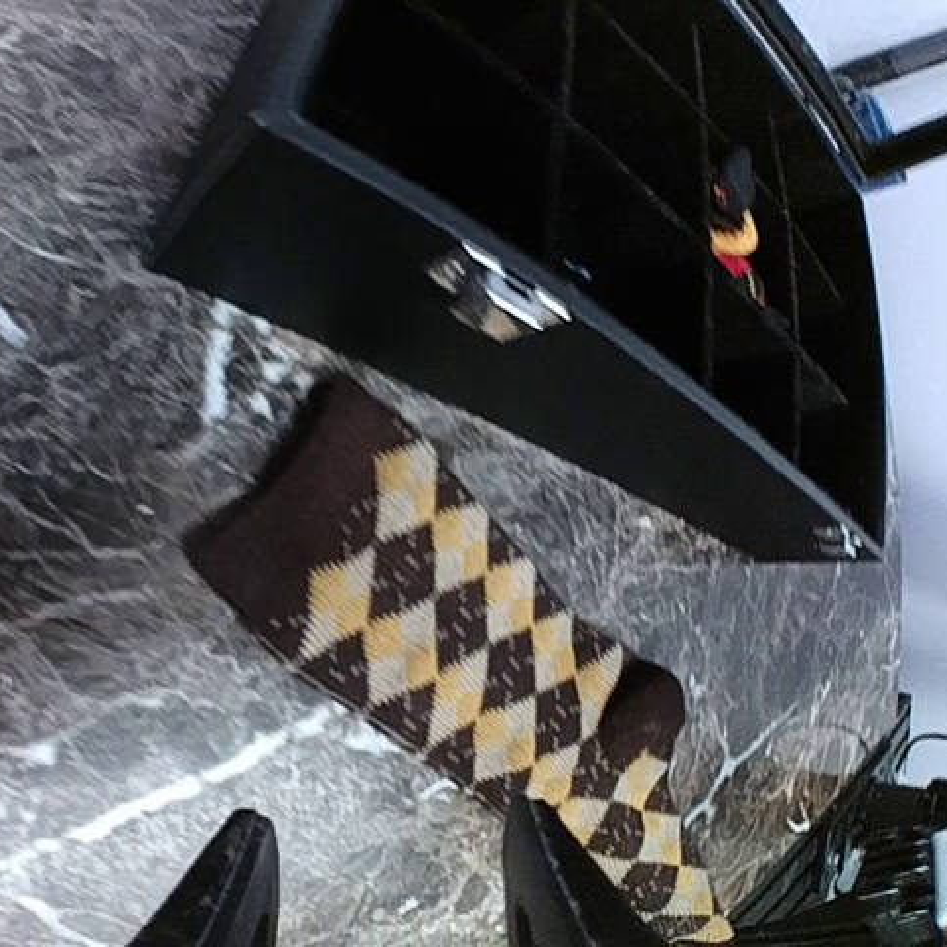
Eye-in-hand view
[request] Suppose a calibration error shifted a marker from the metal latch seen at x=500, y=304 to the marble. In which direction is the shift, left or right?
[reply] left
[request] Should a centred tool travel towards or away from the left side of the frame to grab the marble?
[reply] towards
